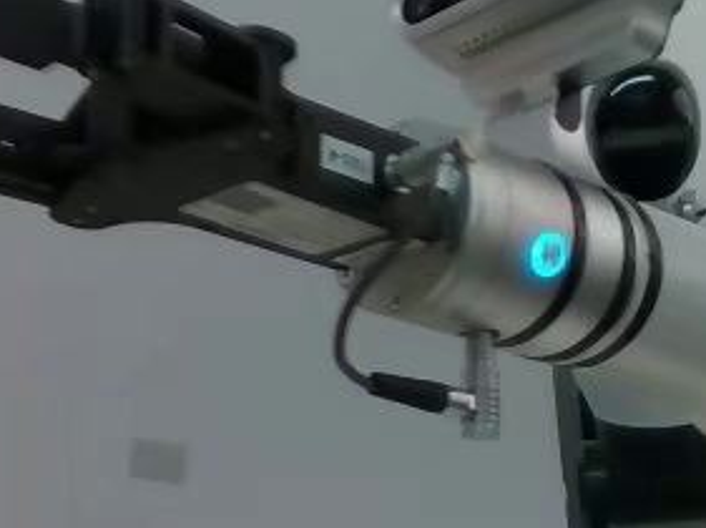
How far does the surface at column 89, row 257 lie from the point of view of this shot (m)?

0.763 meters

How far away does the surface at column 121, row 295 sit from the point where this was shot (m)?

0.762 meters

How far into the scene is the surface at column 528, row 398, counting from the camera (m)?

0.754 meters

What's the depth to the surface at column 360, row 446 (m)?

0.756 meters

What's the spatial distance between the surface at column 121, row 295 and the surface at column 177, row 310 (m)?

0.029 meters

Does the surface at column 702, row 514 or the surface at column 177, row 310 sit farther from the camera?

The surface at column 702, row 514

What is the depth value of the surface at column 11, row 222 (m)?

0.764 meters

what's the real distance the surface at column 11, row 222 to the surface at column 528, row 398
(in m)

0.272 meters

